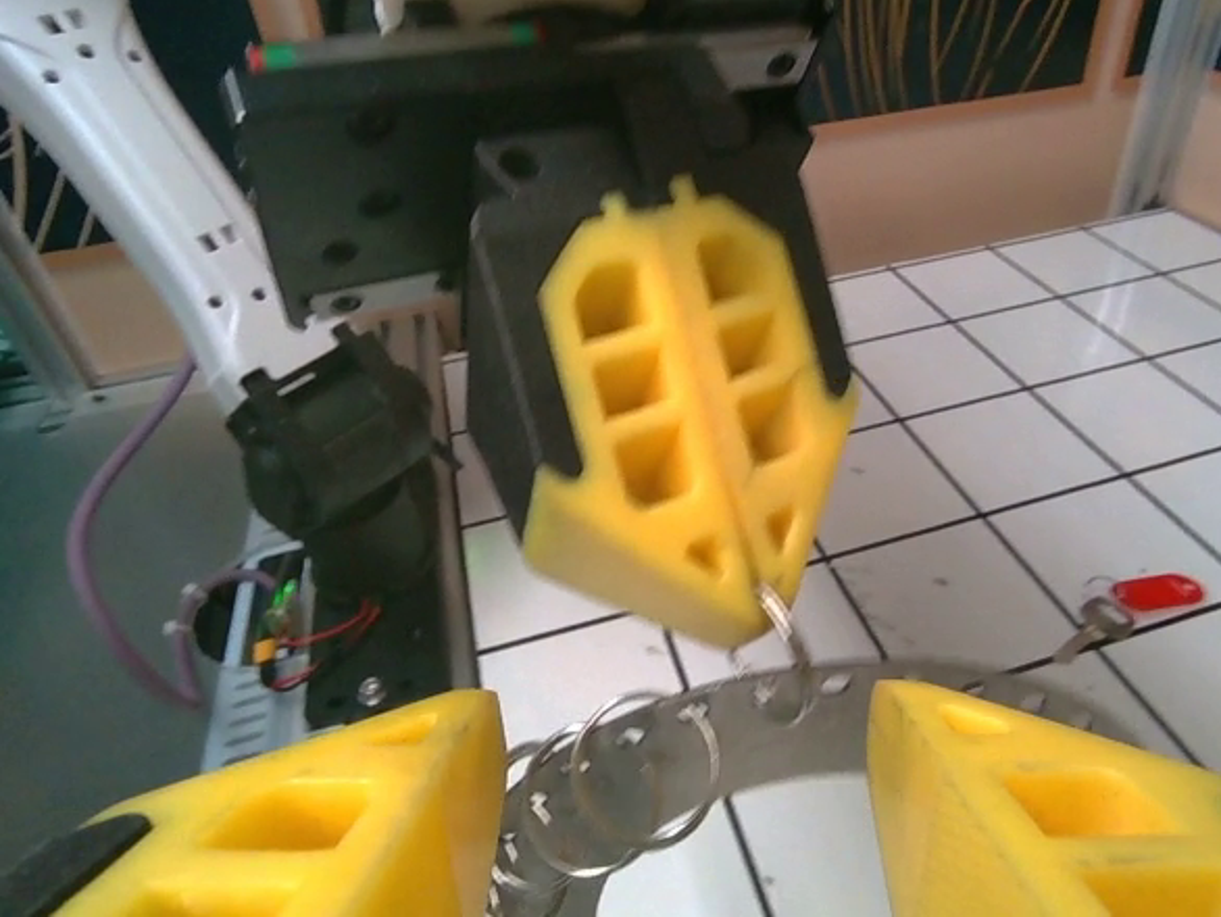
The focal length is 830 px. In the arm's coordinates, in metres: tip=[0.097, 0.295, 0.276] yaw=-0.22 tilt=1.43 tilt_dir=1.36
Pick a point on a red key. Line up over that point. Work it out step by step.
Red key: at (1153, 592)
Spot straight below the gripper: below the picture
Offset right in the picture ≈ 0.233 m
Offset up in the picture ≈ 0.245 m
Picture right, in the arm's axes = (cos(yaw), sin(yaw)) = (cos(-0.22), sin(-0.22)) = (0.976, -0.218)
Picture up, in the arm's axes = (-sin(yaw), cos(yaw)) = (0.218, 0.976)
Move = offset right · picture right + offset up · picture up = 0.233 · (0.976, -0.218) + 0.245 · (0.218, 0.976) = (0.281, 0.188) m
Goal = tip + move = (0.097, 0.295) + (0.281, 0.188) = (0.378, 0.483) m
Distance to move = √(0.281² + 0.188²) = 0.338 m
Lined up before moving (within 0.02 m)? 0.338 ≥ 0.02, so no
